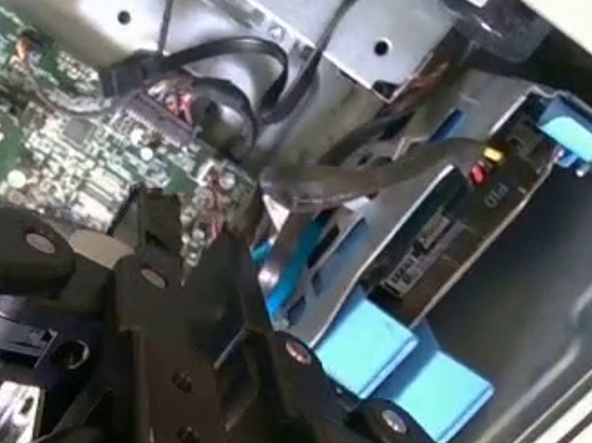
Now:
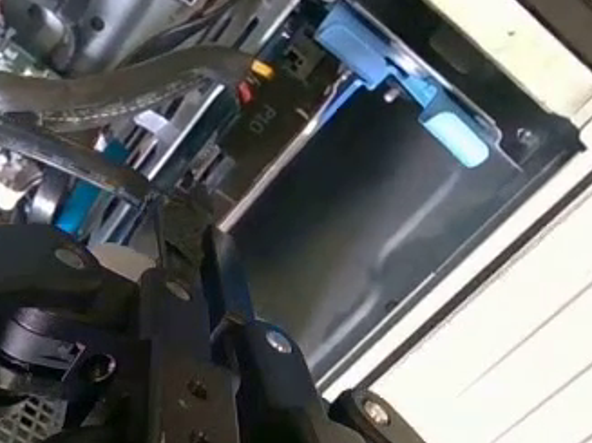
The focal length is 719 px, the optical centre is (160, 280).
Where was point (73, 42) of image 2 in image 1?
[251, 135]
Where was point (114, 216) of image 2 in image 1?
[326, 283]
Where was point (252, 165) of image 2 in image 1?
[474, 234]
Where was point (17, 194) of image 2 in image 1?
hidden
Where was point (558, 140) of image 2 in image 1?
out of view
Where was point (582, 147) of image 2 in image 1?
out of view
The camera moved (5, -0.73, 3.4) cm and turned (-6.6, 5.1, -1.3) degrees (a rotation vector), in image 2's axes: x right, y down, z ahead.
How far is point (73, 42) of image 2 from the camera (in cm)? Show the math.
In image 1: (251, 135)
Lens distortion: small
Without the rotation = (251, 135) rotated by (6.6, -5.1, 1.3) degrees = (193, 49)
Parallax in x = 193 - 73 = 120 px
Pixels from centre = 193 - 160 = 33 px
Depth = (focal length × move right - pixels from centre × move ahead) / parallax = (719 × 5 - 33 × 3.4) / 120 = (3595 - 112.2) / 120 = 3482.8 / 120 = 29.0 cm
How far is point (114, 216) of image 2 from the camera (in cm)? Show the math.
In image 1: (326, 283)
Lens distortion: small
Without the rotation = (326, 283) rotated by (6.6, -5.1, 1.3) degrees = (261, 203)
Parallax in x = 261 - 114 = 147 px
Pixels from centre = 261 - 160 = 101 px
Depth = (focal length × move right - pixels from centre × move ahead) / parallax = (719 × 5 - 101 × 3.4) / 147 = (3595 - 343.4) / 147 = 3251.6 / 147 = 22.1 cm
